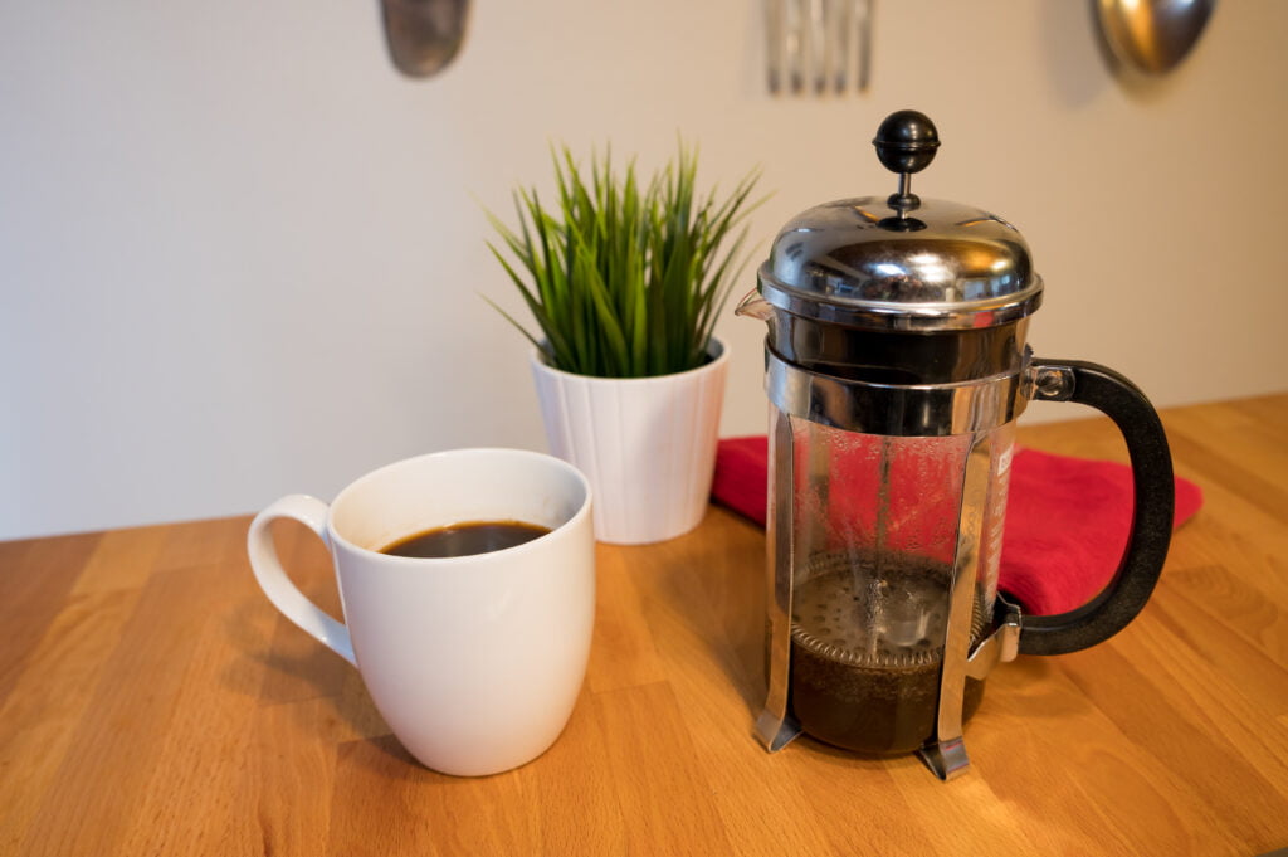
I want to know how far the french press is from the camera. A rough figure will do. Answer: around 0.53 m
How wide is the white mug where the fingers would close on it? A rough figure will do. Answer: around 0.12 m
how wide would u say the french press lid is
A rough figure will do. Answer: around 0.09 m
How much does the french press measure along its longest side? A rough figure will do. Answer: around 0.24 m
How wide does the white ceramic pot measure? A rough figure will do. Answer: around 0.10 m
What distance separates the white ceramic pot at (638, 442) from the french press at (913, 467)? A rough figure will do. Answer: around 0.16 m
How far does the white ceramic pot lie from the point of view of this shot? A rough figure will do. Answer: around 0.65 m
